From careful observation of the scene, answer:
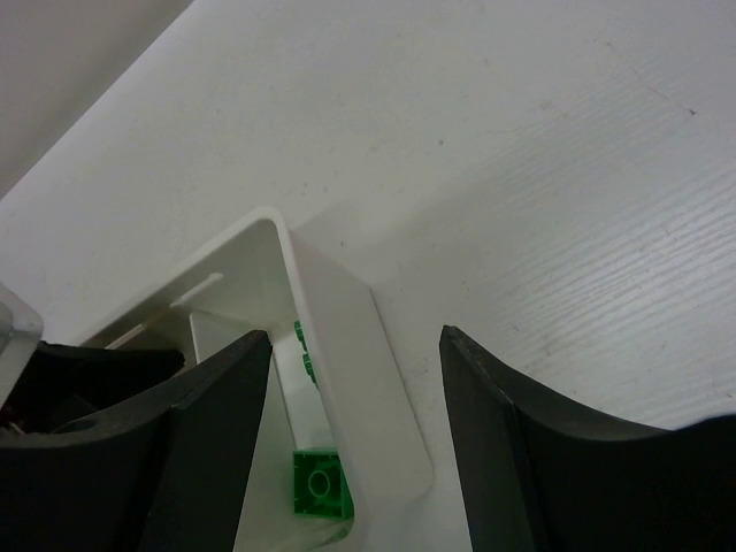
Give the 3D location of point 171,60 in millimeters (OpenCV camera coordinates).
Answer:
(-200, -221, 455)

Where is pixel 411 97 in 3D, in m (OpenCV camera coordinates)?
(0.026, -0.117, 0.292)

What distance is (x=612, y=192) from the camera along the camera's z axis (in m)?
0.217

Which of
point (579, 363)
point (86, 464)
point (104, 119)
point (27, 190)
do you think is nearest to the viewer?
point (86, 464)

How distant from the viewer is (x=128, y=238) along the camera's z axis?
1.380ft

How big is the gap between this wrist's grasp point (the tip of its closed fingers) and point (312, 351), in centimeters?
2.7

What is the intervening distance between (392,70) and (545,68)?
0.102 m

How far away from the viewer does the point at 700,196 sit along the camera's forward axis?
199 mm

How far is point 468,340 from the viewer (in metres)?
0.127

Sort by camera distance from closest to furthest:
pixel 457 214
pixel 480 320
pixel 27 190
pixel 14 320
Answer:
pixel 14 320 < pixel 480 320 < pixel 457 214 < pixel 27 190

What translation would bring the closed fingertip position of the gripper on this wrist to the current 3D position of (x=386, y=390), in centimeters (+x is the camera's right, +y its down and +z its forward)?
(1.3, 3.4, 6.9)

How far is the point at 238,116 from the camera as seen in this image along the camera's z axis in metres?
0.378

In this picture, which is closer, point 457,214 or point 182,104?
point 457,214

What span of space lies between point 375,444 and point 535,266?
119 mm

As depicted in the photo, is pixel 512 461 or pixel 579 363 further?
pixel 579 363

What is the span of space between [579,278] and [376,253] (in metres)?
0.115

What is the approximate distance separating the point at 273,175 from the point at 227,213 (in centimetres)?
5.1

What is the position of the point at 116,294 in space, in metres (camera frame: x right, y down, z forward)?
(-0.230, 0.014, 0.409)

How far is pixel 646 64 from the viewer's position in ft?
0.732

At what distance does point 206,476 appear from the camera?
93mm

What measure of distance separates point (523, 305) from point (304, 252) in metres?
0.112

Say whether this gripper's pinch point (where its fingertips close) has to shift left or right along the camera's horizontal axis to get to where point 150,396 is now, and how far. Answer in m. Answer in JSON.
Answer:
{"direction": "left", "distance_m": 0.039}

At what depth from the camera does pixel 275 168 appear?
0.340 metres

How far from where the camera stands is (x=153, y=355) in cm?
26.4

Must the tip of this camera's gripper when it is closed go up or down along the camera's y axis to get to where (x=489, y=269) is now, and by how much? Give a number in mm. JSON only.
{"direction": "up", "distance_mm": 24}

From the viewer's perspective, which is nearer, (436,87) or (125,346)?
(125,346)

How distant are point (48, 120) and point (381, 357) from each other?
0.555m
